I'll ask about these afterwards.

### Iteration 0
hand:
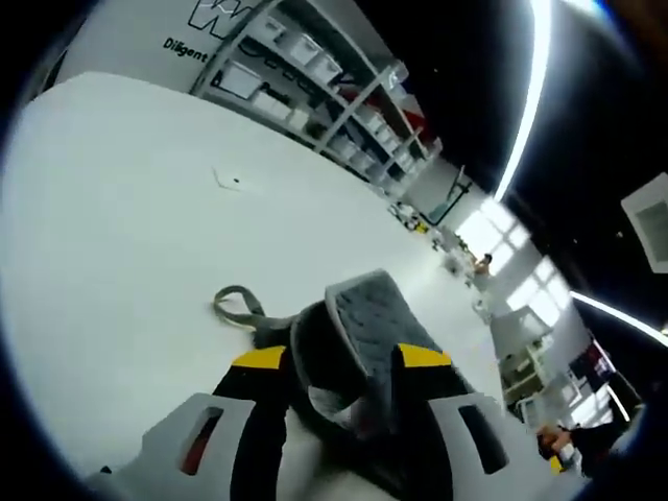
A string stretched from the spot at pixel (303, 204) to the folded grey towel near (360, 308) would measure 26.2 cm.
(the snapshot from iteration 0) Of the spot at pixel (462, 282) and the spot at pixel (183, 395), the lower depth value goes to the spot at pixel (183, 395).

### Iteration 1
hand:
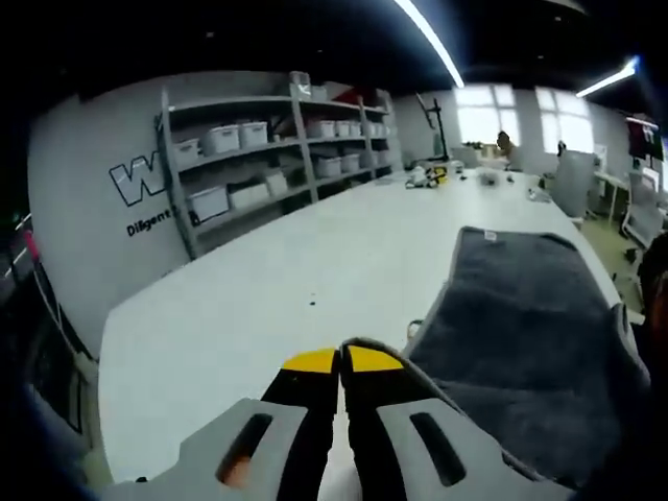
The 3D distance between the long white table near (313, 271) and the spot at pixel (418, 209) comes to 48.6 cm.
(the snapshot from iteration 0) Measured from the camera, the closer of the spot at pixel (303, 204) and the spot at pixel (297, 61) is the spot at pixel (303, 204).

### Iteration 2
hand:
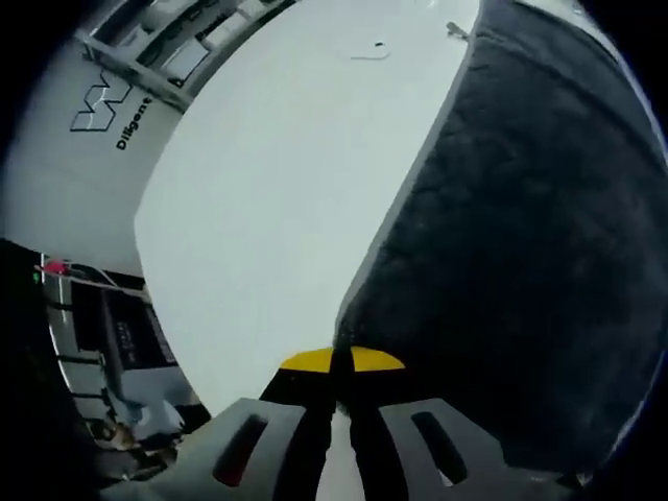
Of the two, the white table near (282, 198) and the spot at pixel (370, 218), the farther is the white table near (282, 198).
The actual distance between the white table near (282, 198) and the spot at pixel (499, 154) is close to 17.3 cm.
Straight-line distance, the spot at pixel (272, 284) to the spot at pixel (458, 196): 14.8 cm.
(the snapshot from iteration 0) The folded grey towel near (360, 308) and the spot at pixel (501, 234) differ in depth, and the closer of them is the folded grey towel near (360, 308).
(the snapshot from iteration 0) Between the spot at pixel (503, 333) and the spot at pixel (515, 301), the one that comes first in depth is the spot at pixel (503, 333).
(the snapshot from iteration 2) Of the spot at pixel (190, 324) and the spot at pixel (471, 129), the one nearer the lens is the spot at pixel (471, 129).
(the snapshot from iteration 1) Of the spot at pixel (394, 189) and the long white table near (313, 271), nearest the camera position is the long white table near (313, 271).
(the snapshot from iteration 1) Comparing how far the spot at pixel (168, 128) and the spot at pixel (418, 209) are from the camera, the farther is the spot at pixel (168, 128).
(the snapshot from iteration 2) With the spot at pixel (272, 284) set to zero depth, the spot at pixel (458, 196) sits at -5.1 cm.
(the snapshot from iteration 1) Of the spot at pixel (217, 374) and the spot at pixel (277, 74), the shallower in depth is the spot at pixel (217, 374).
